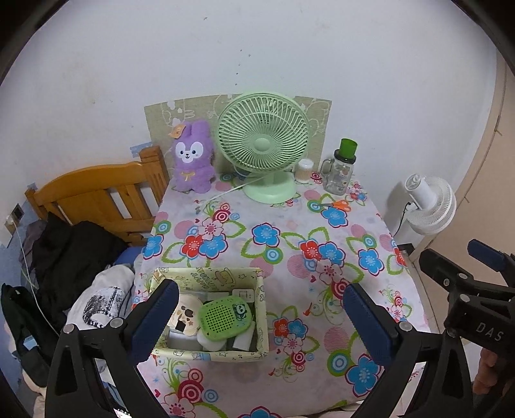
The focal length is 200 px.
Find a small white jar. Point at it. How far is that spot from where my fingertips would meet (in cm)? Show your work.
Where the fingertips would meet: pixel (258, 276), depth ≈ 13.1 cm
Small white jar: pixel (304, 170), depth ≈ 63.0 cm
Ahead = object depth - fingertip depth = 63.0 - 13.1 = 49.9 cm
Right of the fingertips ≈ 15.1 cm
Down from the fingertips ≈ -21.4 cm
Straight-line distance = sqrt(ahead^2 + right^2 + down^2) = sqrt(49.9^2 + 15.1^2 + (-21.4)^2) = 56.4 cm
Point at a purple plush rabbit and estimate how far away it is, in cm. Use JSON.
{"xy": [192, 158], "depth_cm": 54.1}
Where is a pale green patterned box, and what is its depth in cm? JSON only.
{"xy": [262, 309], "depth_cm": 29.1}
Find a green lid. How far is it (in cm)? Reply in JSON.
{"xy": [348, 148], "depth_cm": 50.8}
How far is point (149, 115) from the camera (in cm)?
49.1
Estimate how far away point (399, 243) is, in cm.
126.1
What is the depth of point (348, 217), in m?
0.56
